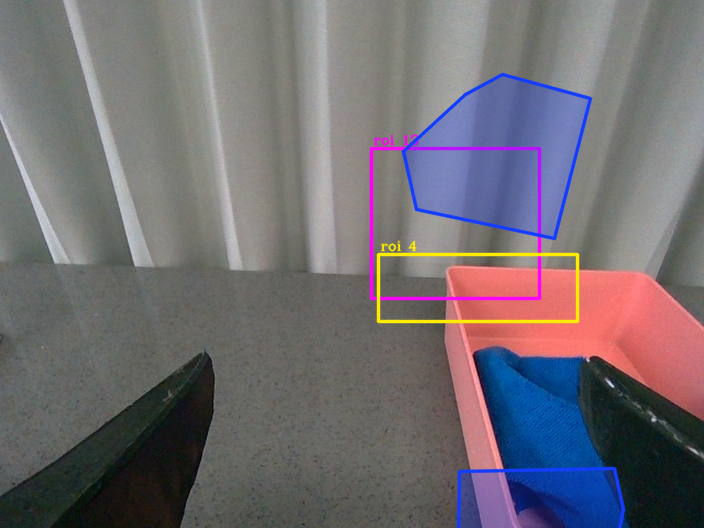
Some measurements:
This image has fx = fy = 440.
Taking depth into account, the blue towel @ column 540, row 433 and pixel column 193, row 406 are 31.6 centimetres apart.
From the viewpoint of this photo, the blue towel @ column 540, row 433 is 33.1 centimetres away.
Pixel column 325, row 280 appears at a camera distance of 70.4 centimetres.
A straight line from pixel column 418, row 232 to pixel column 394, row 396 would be 29.3 centimetres long.
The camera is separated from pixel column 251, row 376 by 51.7 centimetres.
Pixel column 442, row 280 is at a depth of 70.2 centimetres.
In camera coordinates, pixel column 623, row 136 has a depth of 62.2 centimetres.
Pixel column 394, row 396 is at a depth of 48.4 centimetres.
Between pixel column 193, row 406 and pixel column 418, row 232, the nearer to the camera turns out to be pixel column 193, row 406.
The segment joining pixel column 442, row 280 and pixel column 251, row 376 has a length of 34.0 centimetres.
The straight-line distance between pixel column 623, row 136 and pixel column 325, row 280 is 48.6 centimetres.
